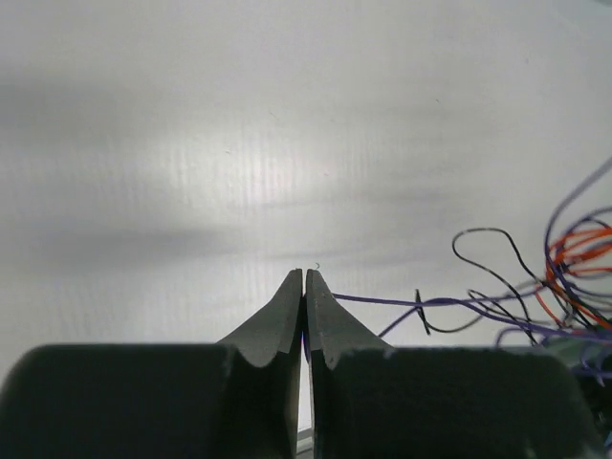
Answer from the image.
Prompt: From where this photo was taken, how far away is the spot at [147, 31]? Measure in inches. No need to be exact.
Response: approximately 7 inches

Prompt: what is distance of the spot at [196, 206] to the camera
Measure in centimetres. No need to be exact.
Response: approximately 21 centimetres

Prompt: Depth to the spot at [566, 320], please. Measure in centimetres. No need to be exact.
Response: approximately 37 centimetres

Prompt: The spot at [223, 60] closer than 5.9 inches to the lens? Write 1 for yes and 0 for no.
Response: 0

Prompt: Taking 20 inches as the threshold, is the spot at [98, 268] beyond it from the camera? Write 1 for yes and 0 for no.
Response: 0

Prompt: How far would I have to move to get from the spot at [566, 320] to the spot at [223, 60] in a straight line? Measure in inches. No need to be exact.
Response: approximately 16 inches

